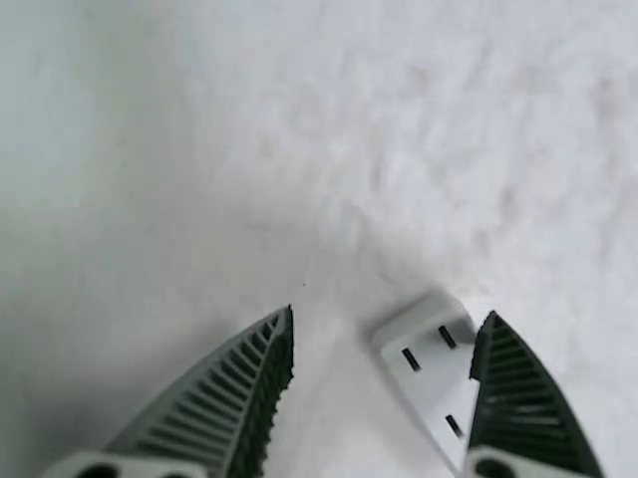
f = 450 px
The spot at pixel (x=199, y=454) is how far from the spot at pixel (x=395, y=78) (inches)? Roughly is fine. Format: JSON
Answer:
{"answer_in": 5}
Report the depth value at the spot at pixel (x=226, y=224). Use inches. Roughly is fine. Format: JSON
Answer:
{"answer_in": 6}
depth of the spot at pixel (x=199, y=454)
Use inches. Roughly is fine. Format: JSON
Answer:
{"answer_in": 3}
Depth to the spot at pixel (x=49, y=20), please. Use inches. Roughly is fine. Format: JSON
Answer:
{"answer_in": 7}
Depth of the spot at pixel (x=221, y=35) from the viewer (inches)? Roughly is fine. Format: JSON
Answer:
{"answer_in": 6}
I'd like the distance from the camera to the spot at pixel (x=512, y=295). Use inches. Roughly is fine. Format: JSON
Answer:
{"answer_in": 6}
Using depth, how far is the spot at pixel (x=221, y=35) from the spot at pixel (x=226, y=224) (inches)? Roughly is fine. Format: JSON
Answer:
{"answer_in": 3}
Tell me the distance between the camera and the spot at pixel (x=395, y=78). Use inches. Roughly is fine. Format: JSON
Answer:
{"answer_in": 6}
